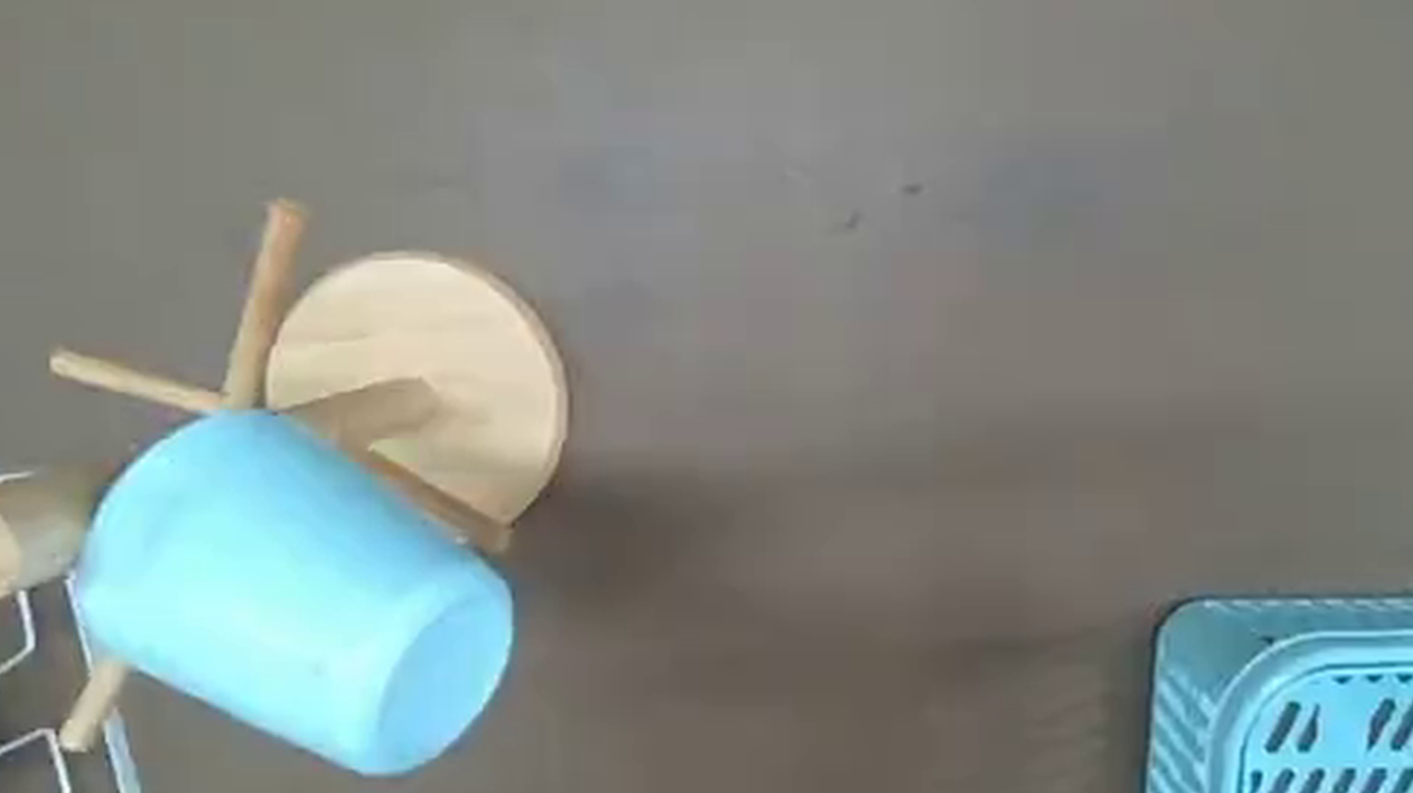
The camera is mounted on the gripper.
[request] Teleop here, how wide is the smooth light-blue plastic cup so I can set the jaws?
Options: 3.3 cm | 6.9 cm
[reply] 6.9 cm
